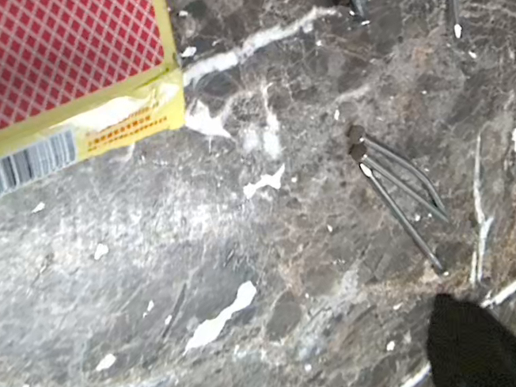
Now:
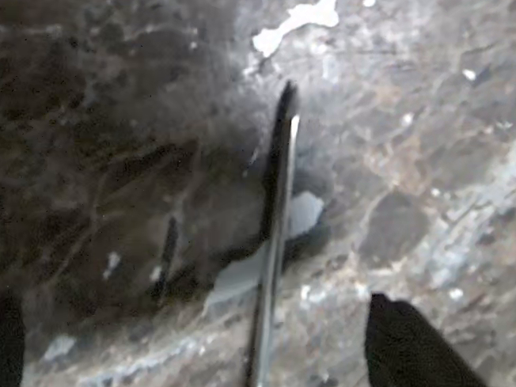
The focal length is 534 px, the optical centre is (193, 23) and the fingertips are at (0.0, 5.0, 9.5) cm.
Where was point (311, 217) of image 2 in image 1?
[248, 299]
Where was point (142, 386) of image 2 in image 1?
out of view
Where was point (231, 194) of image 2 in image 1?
[215, 275]
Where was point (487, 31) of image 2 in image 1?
[339, 206]
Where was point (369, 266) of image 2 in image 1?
[269, 338]
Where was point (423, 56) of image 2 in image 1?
[312, 213]
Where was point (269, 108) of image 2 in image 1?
[243, 227]
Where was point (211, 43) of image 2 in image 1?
[226, 186]
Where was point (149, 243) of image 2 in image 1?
[170, 298]
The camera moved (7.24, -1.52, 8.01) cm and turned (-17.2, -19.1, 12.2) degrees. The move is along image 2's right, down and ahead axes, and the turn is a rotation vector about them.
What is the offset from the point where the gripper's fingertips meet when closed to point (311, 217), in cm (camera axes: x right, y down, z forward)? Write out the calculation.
In image 1: (248, 299)
Lens distortion: small
Without the rotation = (248, 299) rotated by (17.2, 19.1, -12.2) degrees = (469, 100)
Parallax in x = 469 − 311 = 158 px
Pixels from centre = 469 − 193 = 276 px
Depth = (focal length × move right − pixels from centre × move ahead) ÷ parallax = (534 × 7.24 − 276 × 8.01) ÷ 158 = (3866.16 − 2210.76) ÷ 158 = 1655.4 ÷ 158 = 10.5 cm
Right of the camera ≈ 2.3 cm
Down from the camera ≈ 3.6 cm
Offset = (right, down, depth) − fingertips = (2.3, 3.6, 10.5) − (0.0, 5.0, 9.5) = (2.3, -1.4, 1.0) cm
Would the fingertips close on that exact spot? no
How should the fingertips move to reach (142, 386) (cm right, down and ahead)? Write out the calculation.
In image 1: out of view, so can't triangulate
Depth by eye ≈ 10.8 cm
Right of the camera ≈ -1.0 cm
Down from the camera ≈ 6.9 cm
Offset = (right, down, depth) − fingertips = (-1.0, 6.9, 10.8) − (0.0, 5.0, 9.5) = (-1.0, 1.9, 1.3) cm
Would the fingertips close on that exact spot? no
